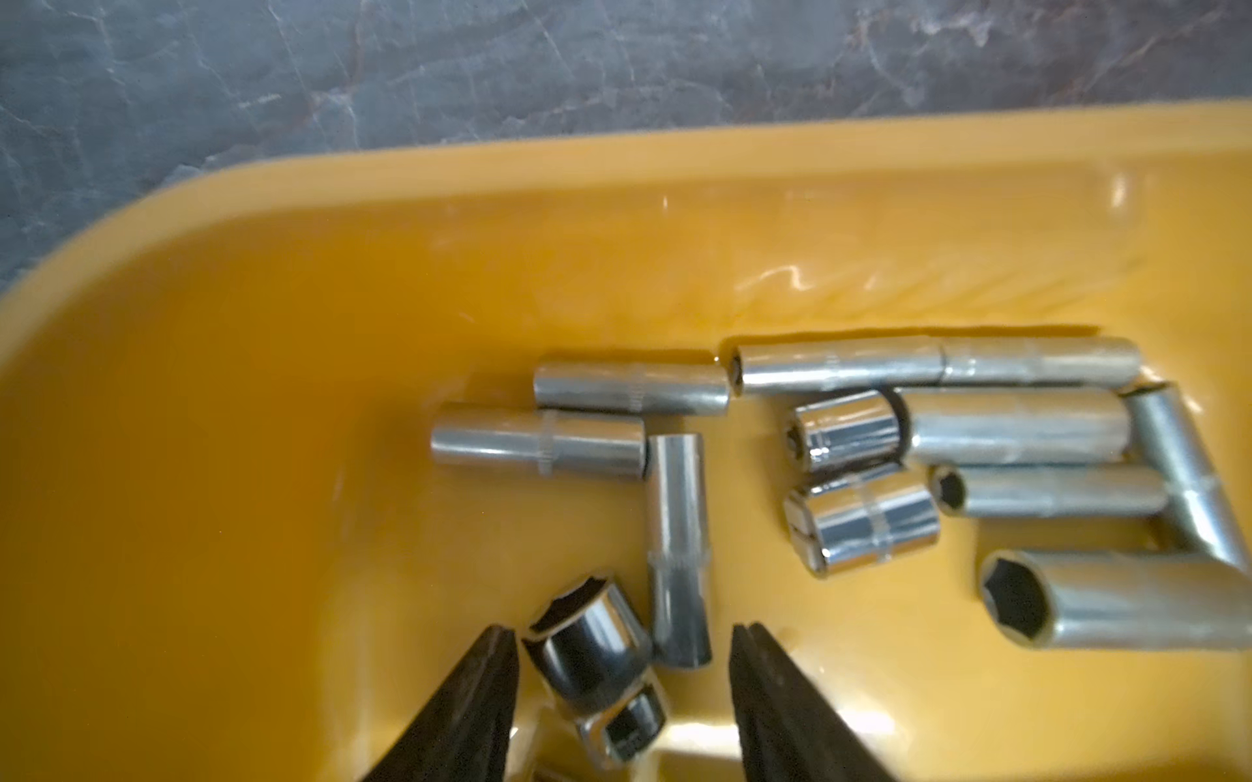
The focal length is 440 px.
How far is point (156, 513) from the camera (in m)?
0.068
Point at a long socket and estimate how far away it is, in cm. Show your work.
Location: (545, 441)
Edge pixels: (430, 435), (645, 449)
Apparent size = sqrt((645 - 430)**2 + (449 - 435)**2) = 215 px
Physical size ~ 4.8 cm
Depth = focal length * physical size / apparent size = 440 * 4.8 / 215 = 9.8 cm
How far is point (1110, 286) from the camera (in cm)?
8.6
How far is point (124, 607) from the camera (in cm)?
6.5
